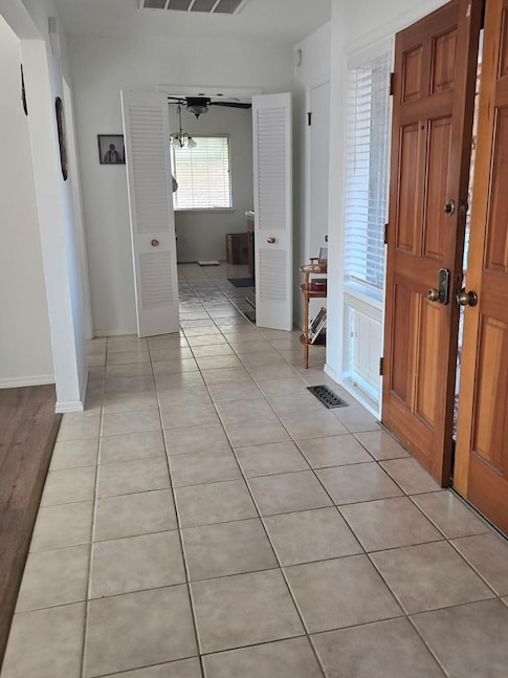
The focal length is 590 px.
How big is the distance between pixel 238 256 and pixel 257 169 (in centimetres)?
453

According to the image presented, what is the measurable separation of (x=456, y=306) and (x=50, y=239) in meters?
2.34

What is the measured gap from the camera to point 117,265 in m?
5.52

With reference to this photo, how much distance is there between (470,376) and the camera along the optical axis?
249 cm

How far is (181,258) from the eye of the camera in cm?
1036

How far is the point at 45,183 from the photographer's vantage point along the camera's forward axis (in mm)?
3435

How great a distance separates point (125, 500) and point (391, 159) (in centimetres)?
215

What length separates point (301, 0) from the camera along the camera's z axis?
3962 millimetres

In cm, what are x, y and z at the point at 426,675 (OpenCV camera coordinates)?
(51, 98, 173)

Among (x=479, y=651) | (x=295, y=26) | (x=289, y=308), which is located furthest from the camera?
(x=289, y=308)

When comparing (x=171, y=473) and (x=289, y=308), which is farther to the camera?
(x=289, y=308)

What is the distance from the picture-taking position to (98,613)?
202 cm

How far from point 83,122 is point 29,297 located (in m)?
1.89

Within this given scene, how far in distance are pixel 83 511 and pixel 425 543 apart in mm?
1465

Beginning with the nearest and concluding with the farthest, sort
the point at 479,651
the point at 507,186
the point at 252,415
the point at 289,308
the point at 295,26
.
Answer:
1. the point at 479,651
2. the point at 507,186
3. the point at 252,415
4. the point at 295,26
5. the point at 289,308

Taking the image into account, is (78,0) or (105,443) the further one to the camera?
(78,0)

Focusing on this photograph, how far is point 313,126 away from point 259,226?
1037mm

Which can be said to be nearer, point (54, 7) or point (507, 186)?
point (507, 186)

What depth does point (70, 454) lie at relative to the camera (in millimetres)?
3206

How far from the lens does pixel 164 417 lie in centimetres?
364

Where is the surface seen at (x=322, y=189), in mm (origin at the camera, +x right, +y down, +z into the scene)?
(588, -1290, 5045)

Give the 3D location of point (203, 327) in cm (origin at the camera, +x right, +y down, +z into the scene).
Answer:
(-49, -12, 584)

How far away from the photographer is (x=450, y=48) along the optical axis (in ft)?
8.12
